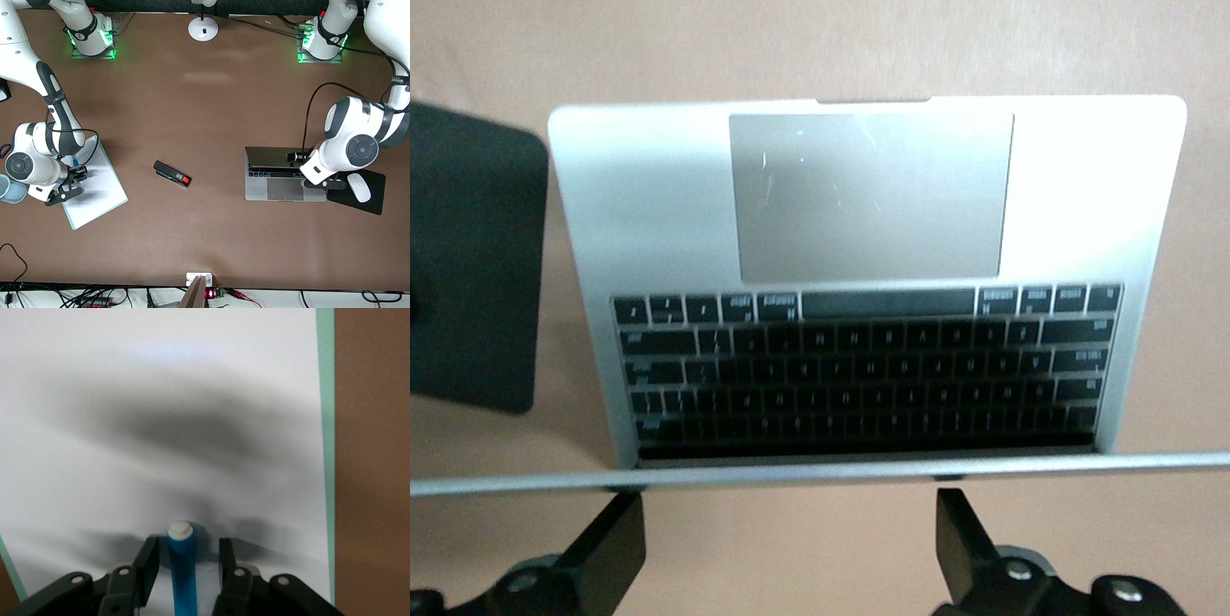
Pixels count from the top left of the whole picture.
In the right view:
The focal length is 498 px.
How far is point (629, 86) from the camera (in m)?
0.233
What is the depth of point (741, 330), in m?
0.269
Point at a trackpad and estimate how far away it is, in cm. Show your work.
Position in the image: (872, 194)
Opposite edges: (735, 199), (1004, 187)
Size in the image = √((1004 - 735)² + (199 - 187)²) = 269 px
Physical size ≈ 13.5 cm
Depth = focal length · physical size / size in the image = 498 · 13.5 / 269 = 25.0 cm
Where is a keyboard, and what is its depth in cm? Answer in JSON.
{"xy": [860, 372], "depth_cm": 27.9}
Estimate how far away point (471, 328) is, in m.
0.272
